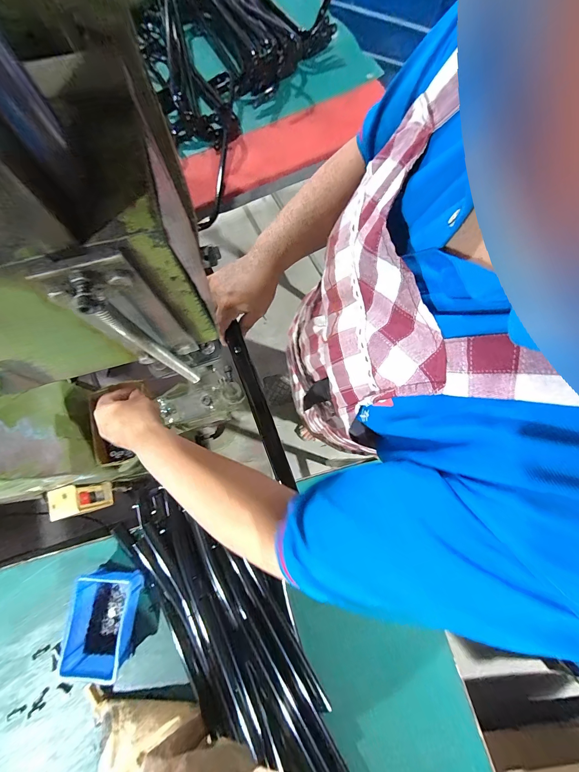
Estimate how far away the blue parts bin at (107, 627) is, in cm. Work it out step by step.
Endpoints: (114, 570), (90, 683)
Physical span ≈ 19.7 cm
Span in pixels = sqrt((114 - 90)^2 + (683 - 570)^2) = 116 px
Focal length ≈ 300 px
Depth = focal length * physical span / span in pixels = 300 * 19.7 / 116 = 50.9 cm
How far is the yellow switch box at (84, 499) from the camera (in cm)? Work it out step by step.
Endpoints: (47, 507), (113, 490)
Physical span ≈ 12.6 cm
Span in pixels = sqrt((113 - 47)^2 + (507 - 490)^2) = 68 px
Depth = focal length * physical span / span in pixels = 300 * 12.6 / 68 = 55.6 cm
